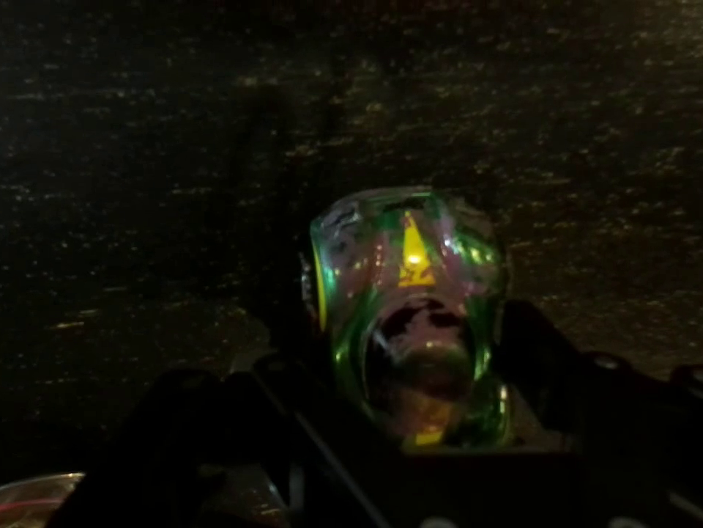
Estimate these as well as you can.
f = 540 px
**Question:** Out of the spot at pixel [350, 244] and the spot at pixel [632, 226], which is closer in?
**Answer:** the spot at pixel [350, 244]

**Question:** Which has more distance from the camera: the spot at pixel [499, 158] or the toy car located at [414, 256]?
**Answer:** the spot at pixel [499, 158]

**Question:** Estimate the distance between the camera and the spot at pixel [150, 88].
**Answer:** 153 millimeters

